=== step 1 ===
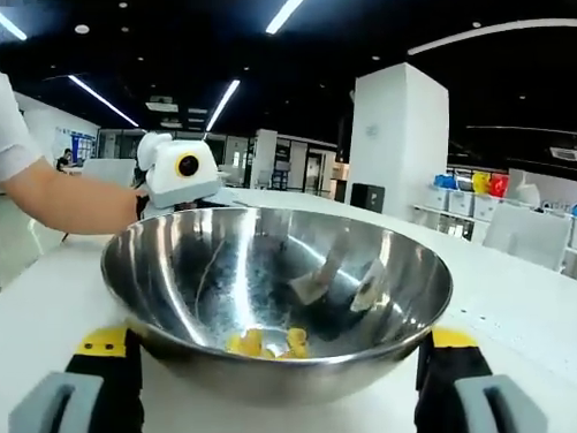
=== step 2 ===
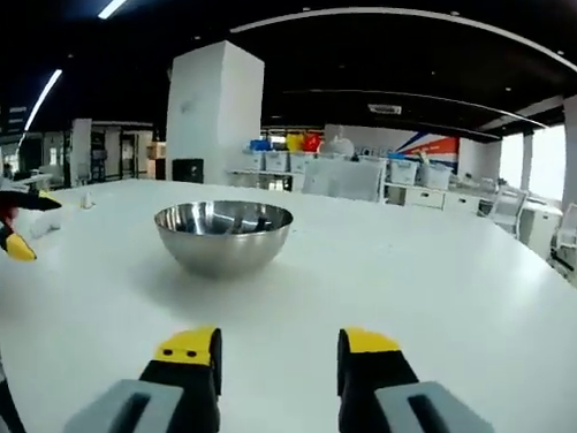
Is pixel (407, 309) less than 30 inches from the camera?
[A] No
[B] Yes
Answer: [B]
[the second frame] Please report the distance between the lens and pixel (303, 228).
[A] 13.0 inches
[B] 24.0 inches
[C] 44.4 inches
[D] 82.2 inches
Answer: [B]
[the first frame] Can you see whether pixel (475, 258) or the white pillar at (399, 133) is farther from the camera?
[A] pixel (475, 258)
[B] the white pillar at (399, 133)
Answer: [B]
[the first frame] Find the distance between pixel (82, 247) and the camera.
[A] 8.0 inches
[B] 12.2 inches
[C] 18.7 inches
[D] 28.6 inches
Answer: [B]
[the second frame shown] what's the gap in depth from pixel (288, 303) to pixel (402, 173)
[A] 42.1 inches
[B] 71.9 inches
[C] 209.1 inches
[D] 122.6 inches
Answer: [B]
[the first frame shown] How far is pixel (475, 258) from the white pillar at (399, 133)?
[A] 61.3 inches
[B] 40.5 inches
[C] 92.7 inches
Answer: [C]
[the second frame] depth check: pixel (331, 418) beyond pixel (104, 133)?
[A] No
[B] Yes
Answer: [A]
